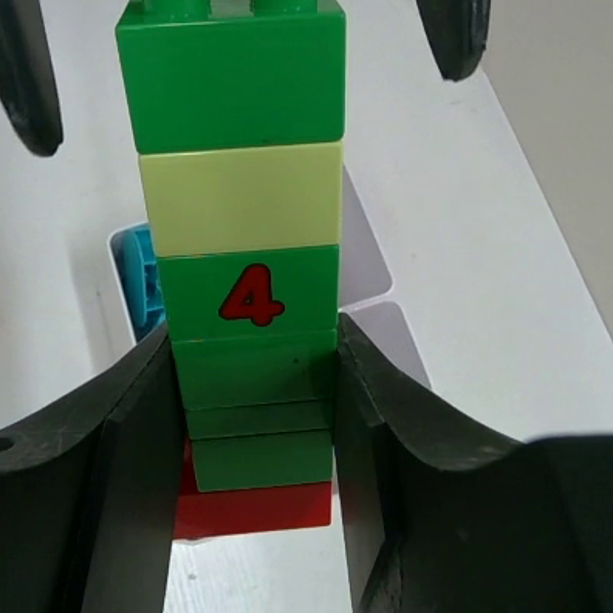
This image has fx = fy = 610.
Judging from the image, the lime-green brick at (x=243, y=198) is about 3.2 centimeters long.
